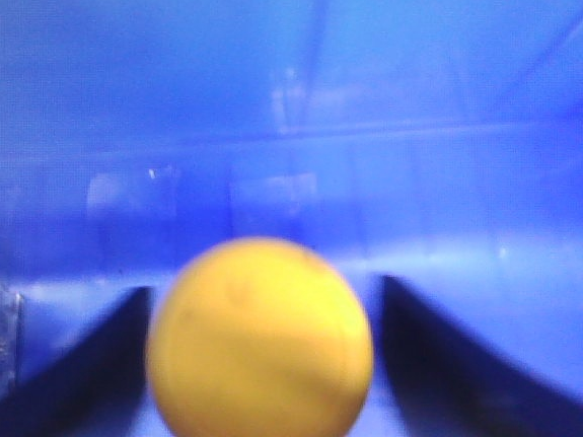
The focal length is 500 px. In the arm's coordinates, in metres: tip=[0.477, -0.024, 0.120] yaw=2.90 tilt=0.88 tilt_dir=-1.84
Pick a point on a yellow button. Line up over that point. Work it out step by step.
Yellow button: pixel (261, 342)
Going straight down, the gripper lands at: (268, 319)
Offset right in the picture ~ -0.001 m
Offset up in the picture ~ -0.011 m
Picture right, in the arm's axes = (cos(yaw), sin(yaw)) = (cos(2.90), sin(2.90)) = (-0.971, 0.239)
Picture up, in the arm's axes = (-sin(yaw), cos(yaw)) = (-0.239, -0.971)
Move = offset right * picture right + offset up * picture up = -0.001 * (-0.971, 0.239) + (-0.011) * (-0.239, -0.971) = (0.004, 0.010) m
New position = tip + move = (0.477, -0.024) + (0.004, 0.010) = (0.481, -0.014) m
Distance to move = sqrt(0.004**2 + 0.010**2) = 0.011 m
Lined up before moving (within 0.02 m)? 0.011 < 0.02, so yes
